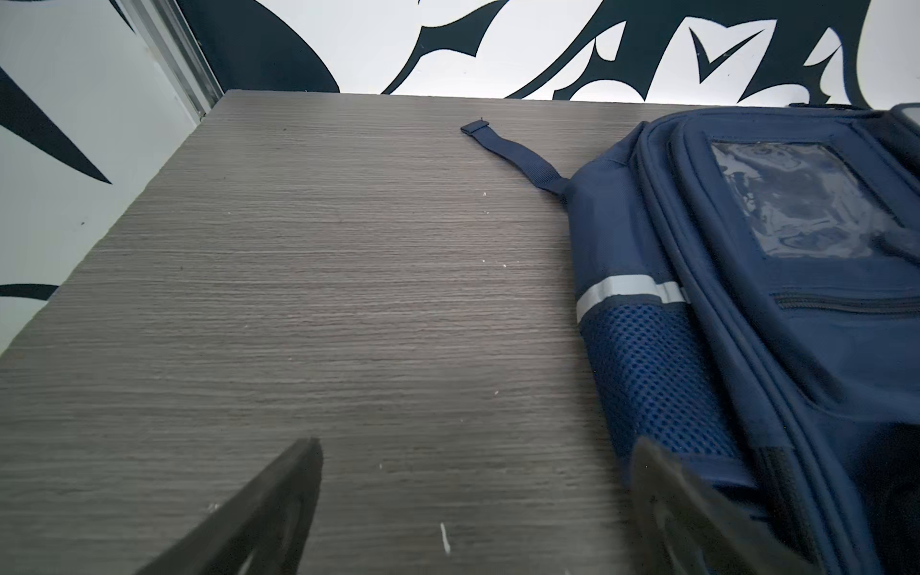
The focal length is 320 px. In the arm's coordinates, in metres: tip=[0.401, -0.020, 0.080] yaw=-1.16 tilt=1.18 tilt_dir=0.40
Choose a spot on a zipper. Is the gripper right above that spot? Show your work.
Zipper: at (787, 300)
Spot straight below the gripper: (461, 501)
Gap right in the image ≈ 0.143 m
Gap up in the image ≈ 0.061 m
Image right, in the arm's axes = (cos(yaw), sin(yaw)) = (cos(-1.16), sin(-1.16)) = (0.399, -0.917)
Image up, in the arm's axes = (-sin(yaw), cos(yaw)) = (0.917, 0.399)
Move = gap right · image right + gap up · image up = 0.143 · (0.399, -0.917) + 0.061 · (0.917, 0.399) = (0.113, -0.107) m
Goal = tip + move = (0.401, -0.020) + (0.113, -0.107) = (0.514, -0.127) m
Distance to move = √(0.113² + (-0.107)²) = 0.156 m
Lined up (within 0.02 m)? 0.156 ≥ 0.02, so no
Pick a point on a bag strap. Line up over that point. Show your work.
Bag strap: at (522, 156)
Spot straight below the gripper: (461, 501)
Gap right in the image ≈ 0.055 m
Gap up in the image ≈ 0.255 m
Image right, in the arm's axes = (cos(yaw), sin(yaw)) = (cos(-1.16), sin(-1.16)) = (0.399, -0.917)
Image up, in the arm's axes = (-sin(yaw), cos(yaw)) = (0.917, 0.399)
Move = gap right · image right + gap up · image up = 0.055 · (0.399, -0.917) + 0.255 · (0.917, 0.399) = (0.256, 0.051) m
Goal = tip + move = (0.401, -0.020) + (0.256, 0.051) = (0.657, 0.031) m
Distance to move = √(0.256² + 0.051²) = 0.261 m
Lined up to begin with (within 0.02 m)? 0.261 ≥ 0.02, so no
